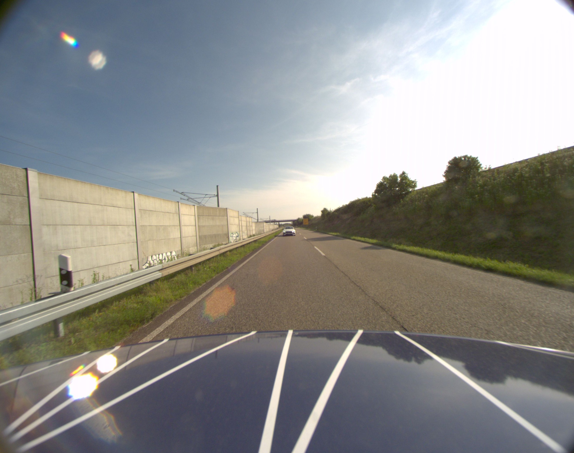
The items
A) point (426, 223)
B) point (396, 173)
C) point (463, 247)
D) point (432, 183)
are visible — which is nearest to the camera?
point (463, 247)

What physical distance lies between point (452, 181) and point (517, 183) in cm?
759

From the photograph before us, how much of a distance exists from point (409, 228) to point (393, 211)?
7.70 m

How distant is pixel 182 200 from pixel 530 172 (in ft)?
111

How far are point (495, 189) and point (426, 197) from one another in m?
6.25

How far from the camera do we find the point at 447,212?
14.4m

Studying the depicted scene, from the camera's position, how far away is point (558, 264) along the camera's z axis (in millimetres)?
6433

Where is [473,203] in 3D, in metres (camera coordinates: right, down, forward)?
(11.57, -1.40, 12.59)

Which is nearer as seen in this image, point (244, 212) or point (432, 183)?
point (432, 183)

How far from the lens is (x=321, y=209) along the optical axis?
247 feet

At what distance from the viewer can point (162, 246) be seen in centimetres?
1510

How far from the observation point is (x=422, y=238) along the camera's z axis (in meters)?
13.9

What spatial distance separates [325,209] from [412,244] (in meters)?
61.2

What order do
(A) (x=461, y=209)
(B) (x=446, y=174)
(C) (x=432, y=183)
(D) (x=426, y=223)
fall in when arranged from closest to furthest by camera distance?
1. (A) (x=461, y=209)
2. (D) (x=426, y=223)
3. (B) (x=446, y=174)
4. (C) (x=432, y=183)

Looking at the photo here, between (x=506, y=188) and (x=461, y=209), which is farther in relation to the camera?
(x=461, y=209)

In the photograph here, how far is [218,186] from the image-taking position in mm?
28300

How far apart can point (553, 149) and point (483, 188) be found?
3451 mm

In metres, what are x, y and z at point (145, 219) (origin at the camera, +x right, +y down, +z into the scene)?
(-9.15, -0.47, 13.59)

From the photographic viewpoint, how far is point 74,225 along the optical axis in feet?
30.1

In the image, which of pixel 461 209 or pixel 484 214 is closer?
pixel 484 214

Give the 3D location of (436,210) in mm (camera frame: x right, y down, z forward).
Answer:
(11546, -1230, 15720)

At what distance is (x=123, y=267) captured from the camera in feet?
38.0

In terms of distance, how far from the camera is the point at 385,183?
93.0 feet
